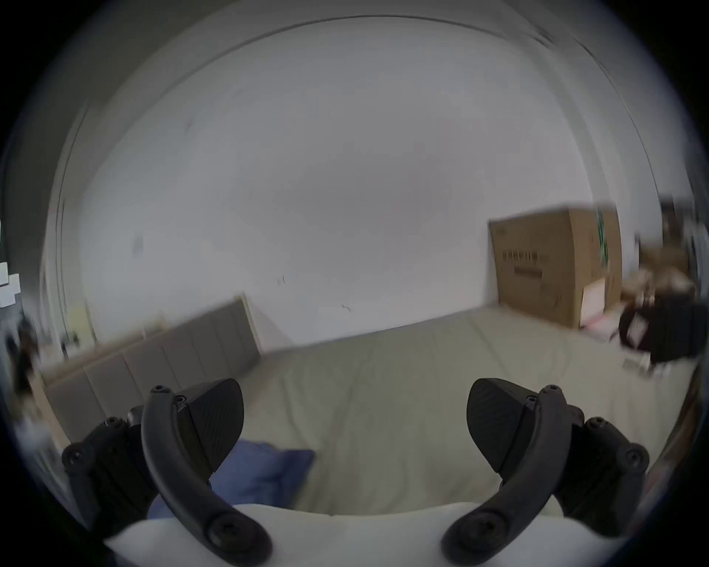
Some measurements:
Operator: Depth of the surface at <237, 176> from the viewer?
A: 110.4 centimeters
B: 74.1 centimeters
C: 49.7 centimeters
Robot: A
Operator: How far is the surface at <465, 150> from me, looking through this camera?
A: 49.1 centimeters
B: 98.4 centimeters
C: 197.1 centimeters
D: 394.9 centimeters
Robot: B
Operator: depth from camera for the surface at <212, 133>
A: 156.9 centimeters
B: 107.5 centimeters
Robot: B
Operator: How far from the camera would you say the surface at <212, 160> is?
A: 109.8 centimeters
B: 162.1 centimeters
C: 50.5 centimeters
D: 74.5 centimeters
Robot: A
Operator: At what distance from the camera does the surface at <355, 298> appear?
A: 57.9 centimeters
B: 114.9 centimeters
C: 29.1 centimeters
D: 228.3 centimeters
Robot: B
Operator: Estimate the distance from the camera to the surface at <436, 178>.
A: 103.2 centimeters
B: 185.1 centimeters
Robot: A
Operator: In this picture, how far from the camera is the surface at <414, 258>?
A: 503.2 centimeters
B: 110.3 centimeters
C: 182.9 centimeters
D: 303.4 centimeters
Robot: B
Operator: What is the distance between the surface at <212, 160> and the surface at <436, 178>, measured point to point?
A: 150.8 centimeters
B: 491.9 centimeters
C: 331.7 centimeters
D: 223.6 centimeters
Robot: A
